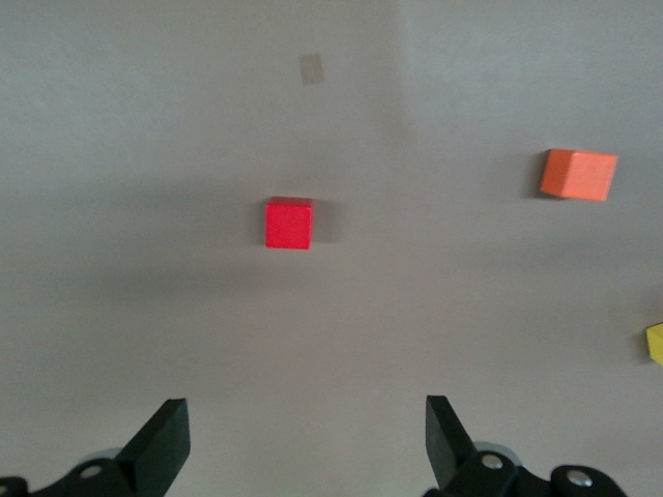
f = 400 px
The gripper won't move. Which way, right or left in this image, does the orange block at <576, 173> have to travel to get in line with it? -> left
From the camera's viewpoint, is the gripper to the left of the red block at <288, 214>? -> Nope
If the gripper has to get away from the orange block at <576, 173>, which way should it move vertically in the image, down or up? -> down
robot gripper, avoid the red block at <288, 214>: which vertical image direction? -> down
